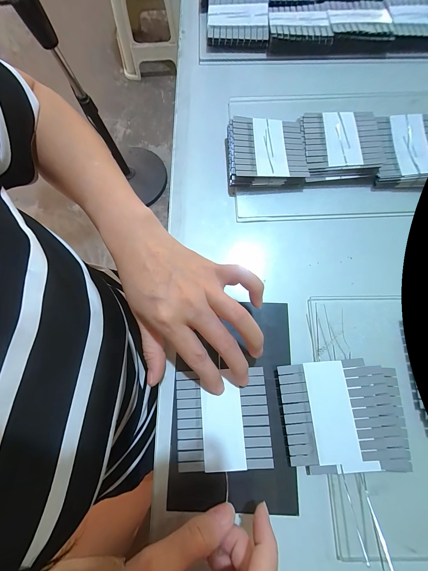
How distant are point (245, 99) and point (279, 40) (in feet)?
0.297

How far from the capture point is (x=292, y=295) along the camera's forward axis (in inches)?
9.32

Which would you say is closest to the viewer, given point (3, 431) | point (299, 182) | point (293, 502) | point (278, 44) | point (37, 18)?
point (3, 431)

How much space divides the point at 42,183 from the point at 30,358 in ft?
1.133

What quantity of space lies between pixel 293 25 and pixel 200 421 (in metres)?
0.466

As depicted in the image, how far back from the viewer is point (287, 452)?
7.84 inches

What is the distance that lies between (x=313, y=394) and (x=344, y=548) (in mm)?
111

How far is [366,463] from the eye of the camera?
192mm

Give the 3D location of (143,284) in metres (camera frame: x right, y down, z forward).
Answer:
(-0.056, -0.001, 0.188)

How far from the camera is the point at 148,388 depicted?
33.8 centimetres

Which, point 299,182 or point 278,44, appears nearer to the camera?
point 299,182

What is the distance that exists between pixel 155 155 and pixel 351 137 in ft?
3.656

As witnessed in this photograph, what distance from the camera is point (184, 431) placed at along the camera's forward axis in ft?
0.668

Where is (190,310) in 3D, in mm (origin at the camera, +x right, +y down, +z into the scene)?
(-18, 19, 181)

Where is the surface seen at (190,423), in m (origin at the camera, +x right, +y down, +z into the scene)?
(-0.020, 0.120, 0.205)

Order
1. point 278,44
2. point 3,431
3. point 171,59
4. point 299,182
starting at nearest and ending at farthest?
1. point 3,431
2. point 299,182
3. point 278,44
4. point 171,59

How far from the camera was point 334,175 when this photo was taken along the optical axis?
0.256m

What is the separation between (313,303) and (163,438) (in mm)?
185

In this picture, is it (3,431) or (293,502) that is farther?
(293,502)

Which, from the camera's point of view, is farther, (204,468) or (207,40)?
(207,40)

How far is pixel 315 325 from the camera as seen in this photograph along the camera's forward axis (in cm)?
22.8

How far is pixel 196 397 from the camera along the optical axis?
21.1cm

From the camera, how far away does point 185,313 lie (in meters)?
0.181
